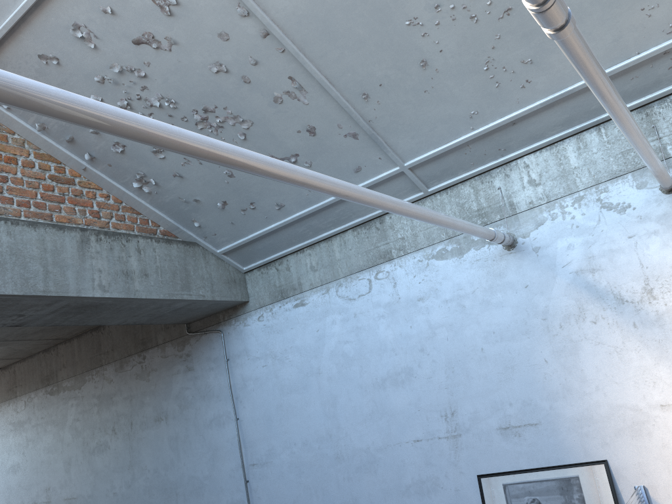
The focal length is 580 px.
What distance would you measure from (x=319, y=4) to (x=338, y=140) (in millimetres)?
1286

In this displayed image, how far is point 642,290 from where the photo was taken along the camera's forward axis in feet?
14.7

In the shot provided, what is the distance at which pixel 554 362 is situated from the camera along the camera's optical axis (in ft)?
15.7

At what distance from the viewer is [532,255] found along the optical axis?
16.3 ft

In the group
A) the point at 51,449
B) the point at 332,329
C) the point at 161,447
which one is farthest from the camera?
the point at 51,449

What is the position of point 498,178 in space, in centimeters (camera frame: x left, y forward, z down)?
(-146, 522, -66)

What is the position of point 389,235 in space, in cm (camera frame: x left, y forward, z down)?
(-54, 583, -17)

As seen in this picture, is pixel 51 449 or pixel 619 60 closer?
pixel 619 60

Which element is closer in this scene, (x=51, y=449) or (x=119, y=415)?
(x=119, y=415)

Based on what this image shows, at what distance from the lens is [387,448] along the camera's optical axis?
222 inches

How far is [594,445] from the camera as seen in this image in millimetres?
4567

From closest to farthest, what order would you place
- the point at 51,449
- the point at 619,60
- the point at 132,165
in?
1. the point at 619,60
2. the point at 132,165
3. the point at 51,449

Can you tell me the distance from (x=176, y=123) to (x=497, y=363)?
350 cm

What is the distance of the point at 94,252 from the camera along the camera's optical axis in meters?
5.41

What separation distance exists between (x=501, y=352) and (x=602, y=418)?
3.04 feet

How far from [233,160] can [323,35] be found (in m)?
2.29

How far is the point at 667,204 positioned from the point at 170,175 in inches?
170

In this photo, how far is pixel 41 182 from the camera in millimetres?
5321

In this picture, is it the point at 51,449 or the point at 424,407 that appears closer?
the point at 424,407

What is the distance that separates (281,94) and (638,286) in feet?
10.4

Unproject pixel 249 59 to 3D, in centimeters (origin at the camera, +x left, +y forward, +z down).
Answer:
(66, 448, -148)

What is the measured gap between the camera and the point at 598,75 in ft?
7.66

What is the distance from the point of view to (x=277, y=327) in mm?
6587
